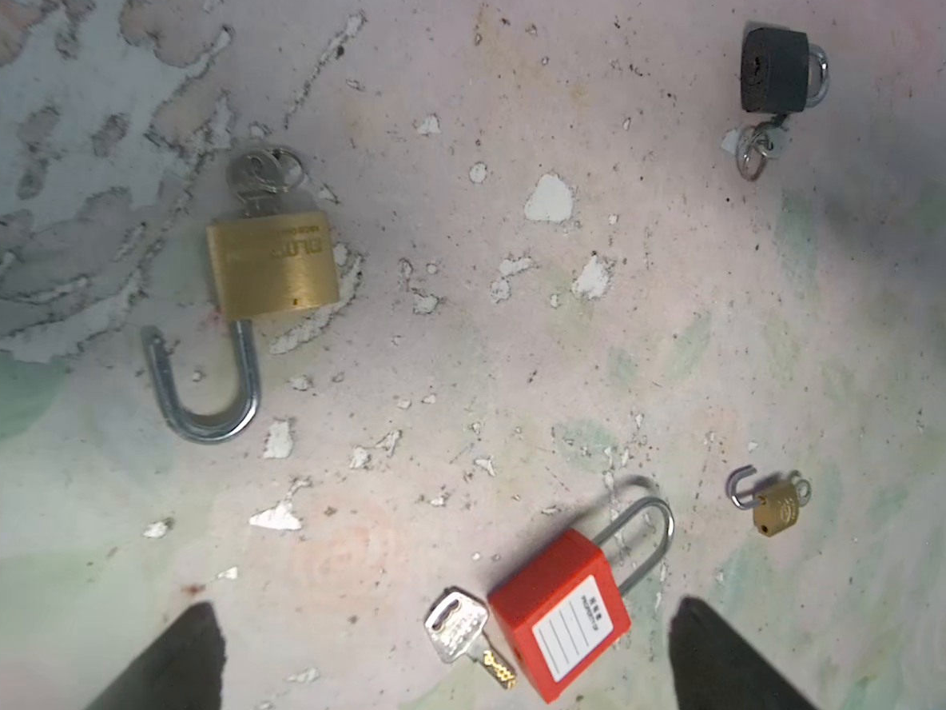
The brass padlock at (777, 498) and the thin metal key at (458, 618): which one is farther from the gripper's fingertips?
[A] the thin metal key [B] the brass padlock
B
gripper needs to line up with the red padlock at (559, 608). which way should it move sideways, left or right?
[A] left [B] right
B
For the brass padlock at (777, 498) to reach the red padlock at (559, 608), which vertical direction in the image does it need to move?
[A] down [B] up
A
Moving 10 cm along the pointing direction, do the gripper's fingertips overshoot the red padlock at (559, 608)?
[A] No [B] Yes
B
